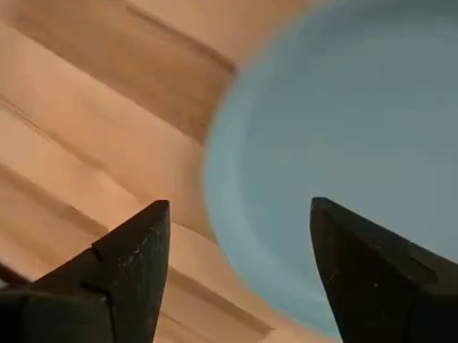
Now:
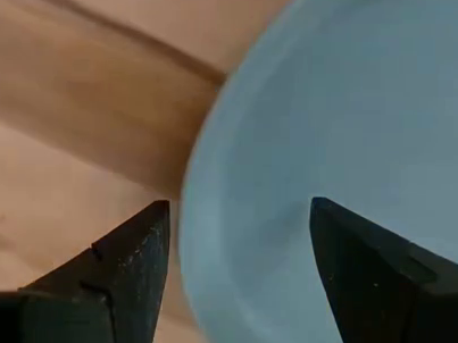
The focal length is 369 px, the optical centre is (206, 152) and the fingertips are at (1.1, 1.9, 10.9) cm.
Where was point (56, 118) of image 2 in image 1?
[146, 91]
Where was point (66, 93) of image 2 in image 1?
[153, 75]
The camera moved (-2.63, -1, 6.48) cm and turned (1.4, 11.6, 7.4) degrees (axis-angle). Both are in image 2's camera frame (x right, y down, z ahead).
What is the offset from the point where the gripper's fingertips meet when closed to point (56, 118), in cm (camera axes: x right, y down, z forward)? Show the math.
Same point in image 1: (146, 91)
Lens distortion: small
Without the rotation = (146, 91) rotated by (-1.4, -11.6, -7.4) degrees = (59, 111)
Shift in y = 111 - 118 = -7 px, too small to triangulate
Estimated depth ≈ 11.5 cm
Right of the camera = (x - centre x) * depth / focal length = (56 - 206) * 11.5 / 369 = -4.7 cm
Down from the camera = (y - centre y) * depth / focal length = (118 - 152) * 11.5 / 369 = -1.1 cm
From the fingertips = (right, down, depth) - fingertips = (-4.7, -1.1, 11.5) - (1.1, 1.9, 10.9) = (-5.8, -3.0, 0.6) cm
Would the fingertips close on that exact spot? no
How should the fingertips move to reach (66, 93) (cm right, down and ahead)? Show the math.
Same point in image 1: (153, 75)
Lens distortion: small
Without the rotation = (153, 75) rotated by (-1.4, -11.6, -7.4) degrees = (64, 93)
Shift in x = 64 - 66 = -2 px, too small to triangulate
Estimated depth ≈ 11.2 cm
Right of the camera = (x - centre x) * depth / focal length = (66 - 206) * 11.2 / 369 = -4.2 cm
Down from the camera = (y - centre y) * depth / focal length = (93 - 152) * 11.2 / 369 = -1.8 cm
From the fingertips = (right, down, depth) - fingertips = (-4.2, -1.8, 11.2) - (1.1, 1.9, 10.9) = (-5.3, -3.7, 0.3) cm
Would the fingertips close on that exact spot? no
